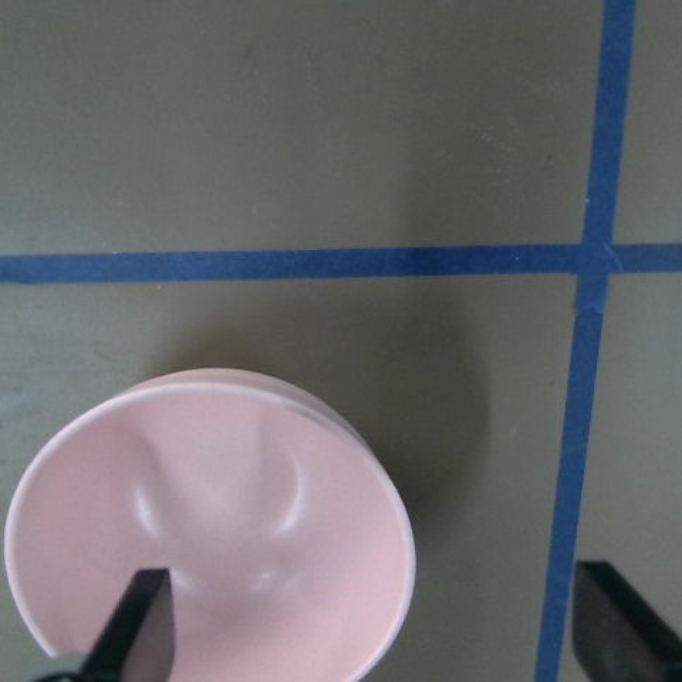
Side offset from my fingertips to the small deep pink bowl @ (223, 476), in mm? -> 48 millimetres to the left.
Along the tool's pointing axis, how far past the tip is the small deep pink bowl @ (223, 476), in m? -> Approximately 0.082 metres.
